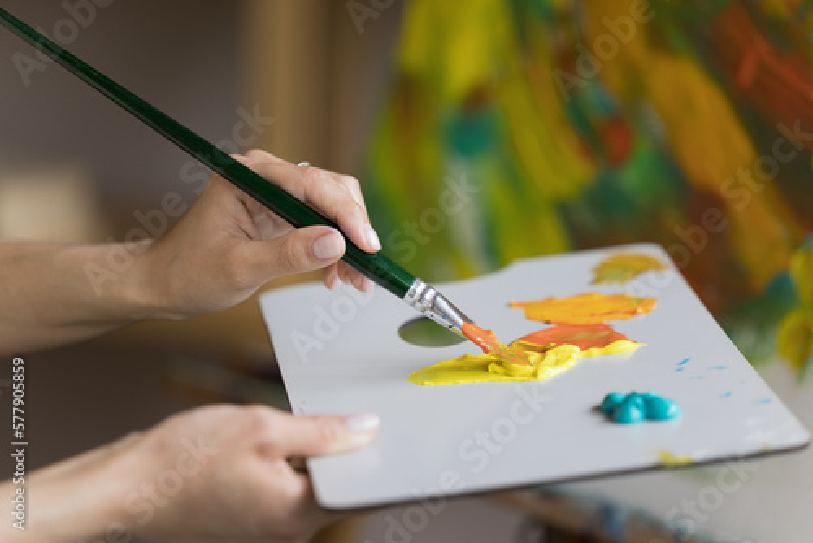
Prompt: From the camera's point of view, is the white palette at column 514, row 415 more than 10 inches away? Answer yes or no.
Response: Yes

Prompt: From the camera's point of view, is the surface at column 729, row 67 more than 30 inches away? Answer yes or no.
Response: Yes

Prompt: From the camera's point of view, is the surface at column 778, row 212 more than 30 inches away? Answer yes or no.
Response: Yes

